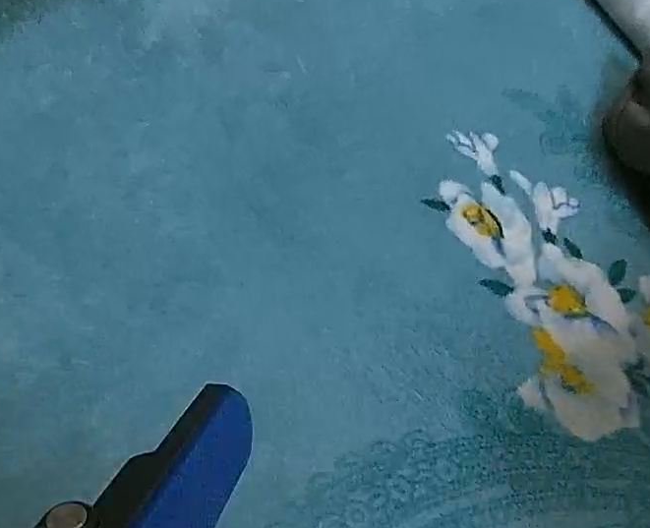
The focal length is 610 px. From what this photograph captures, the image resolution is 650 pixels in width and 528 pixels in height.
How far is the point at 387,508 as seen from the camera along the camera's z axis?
228 millimetres

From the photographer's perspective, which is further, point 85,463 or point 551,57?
point 551,57

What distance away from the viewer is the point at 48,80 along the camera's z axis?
254 mm

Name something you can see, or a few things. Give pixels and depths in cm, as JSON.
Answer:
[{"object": "teal blanket", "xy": [99, 185], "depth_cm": 24.5}]

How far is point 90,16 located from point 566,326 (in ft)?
0.96

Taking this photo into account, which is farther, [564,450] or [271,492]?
[564,450]

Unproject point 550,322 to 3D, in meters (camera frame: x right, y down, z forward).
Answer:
(0.113, 0.030, 0.291)

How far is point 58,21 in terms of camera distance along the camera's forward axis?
26.6 cm

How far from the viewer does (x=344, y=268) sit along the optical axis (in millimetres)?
267

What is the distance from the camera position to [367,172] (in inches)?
11.47

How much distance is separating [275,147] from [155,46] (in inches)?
3.19

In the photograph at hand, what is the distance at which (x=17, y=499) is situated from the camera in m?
0.19

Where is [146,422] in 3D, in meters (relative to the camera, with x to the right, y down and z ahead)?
(-0.069, 0.058, 0.214)

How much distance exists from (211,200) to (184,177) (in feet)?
0.05

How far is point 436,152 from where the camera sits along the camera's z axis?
31.1cm

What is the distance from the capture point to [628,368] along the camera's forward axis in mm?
296

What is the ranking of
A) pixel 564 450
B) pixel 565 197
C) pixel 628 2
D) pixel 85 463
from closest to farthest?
1. pixel 85 463
2. pixel 564 450
3. pixel 565 197
4. pixel 628 2

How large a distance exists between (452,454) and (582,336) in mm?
103
